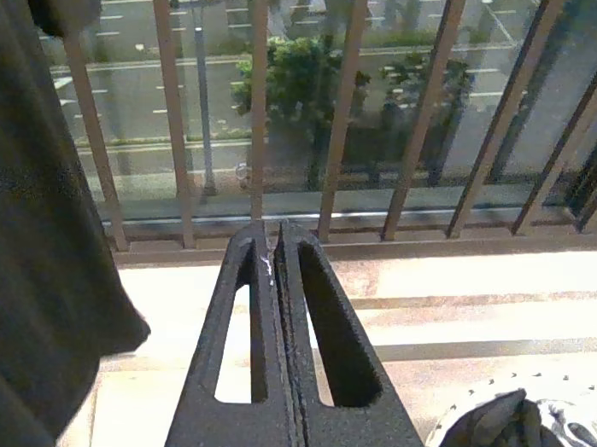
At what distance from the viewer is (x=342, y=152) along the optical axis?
113.6 centimetres

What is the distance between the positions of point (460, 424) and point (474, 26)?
660 mm

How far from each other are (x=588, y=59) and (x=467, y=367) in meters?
0.66

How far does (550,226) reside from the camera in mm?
1267

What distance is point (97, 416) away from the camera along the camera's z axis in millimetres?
1130

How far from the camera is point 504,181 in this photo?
1.21m

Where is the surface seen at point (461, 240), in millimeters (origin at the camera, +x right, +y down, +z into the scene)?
(327, 38, 1193)

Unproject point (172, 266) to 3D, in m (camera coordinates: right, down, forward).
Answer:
(-0.262, 0.089, 1.130)

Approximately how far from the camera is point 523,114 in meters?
1.11

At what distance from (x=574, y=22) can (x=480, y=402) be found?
2.111ft

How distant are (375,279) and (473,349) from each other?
0.30m

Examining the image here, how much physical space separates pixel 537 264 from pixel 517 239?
67 millimetres

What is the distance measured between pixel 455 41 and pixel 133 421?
0.96 metres

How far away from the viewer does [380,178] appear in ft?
3.90

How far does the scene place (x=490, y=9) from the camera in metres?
0.97

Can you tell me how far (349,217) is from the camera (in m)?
1.25

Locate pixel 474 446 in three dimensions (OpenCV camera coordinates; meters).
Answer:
(0.278, 0.358, 0.908)

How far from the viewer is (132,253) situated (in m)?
1.10
